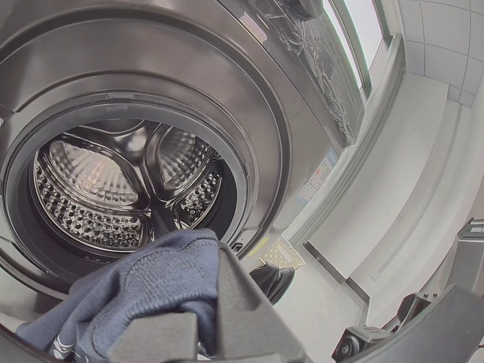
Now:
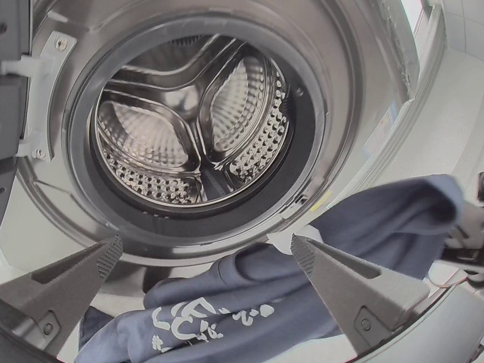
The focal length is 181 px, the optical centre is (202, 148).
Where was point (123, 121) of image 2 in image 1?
[73, 159]
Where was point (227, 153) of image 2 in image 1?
[177, 192]
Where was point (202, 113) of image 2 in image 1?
[148, 157]
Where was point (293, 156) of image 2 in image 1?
[224, 209]
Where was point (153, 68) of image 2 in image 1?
hidden
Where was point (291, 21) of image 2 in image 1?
[203, 95]
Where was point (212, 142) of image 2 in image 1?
[162, 181]
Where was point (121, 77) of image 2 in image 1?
hidden
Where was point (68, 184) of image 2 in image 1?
[9, 236]
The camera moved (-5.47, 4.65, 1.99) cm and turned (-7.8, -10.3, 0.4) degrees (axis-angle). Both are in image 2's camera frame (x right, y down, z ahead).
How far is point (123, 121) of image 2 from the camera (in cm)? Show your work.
In image 1: (73, 159)
Lens distortion: too large to triangulate
Depth ≈ 44.5 cm
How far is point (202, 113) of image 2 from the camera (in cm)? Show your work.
In image 1: (148, 157)
Lens distortion: small
Without the rotation = (148, 157) rotated by (7.8, 10.3, -0.4) degrees = (182, 133)
Parallax in x = 182 - 202 = -20 px
Pixels from centre = 182 - 202 = -20 px
Depth = (focal length · move right - pixels from centre · move ahead) / parallax = (181 · (-5.47) - (-20) · 1.99) / (-20) = (-990.07 - (-39.8)) / (-20) = -950.27 / (-20) = 47.5 cm
